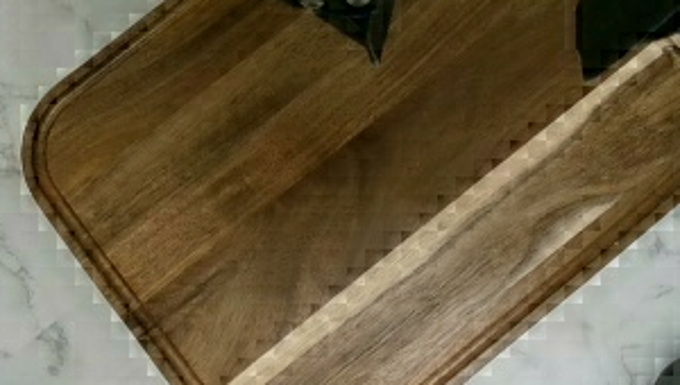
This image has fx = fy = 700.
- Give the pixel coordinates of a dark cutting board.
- x=311, y=218
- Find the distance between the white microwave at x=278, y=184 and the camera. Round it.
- This photo doesn't show any white microwave.
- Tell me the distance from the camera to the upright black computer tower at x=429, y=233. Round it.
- I don't see the upright black computer tower anywhere in the frame.
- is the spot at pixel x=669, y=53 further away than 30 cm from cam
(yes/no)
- Yes.
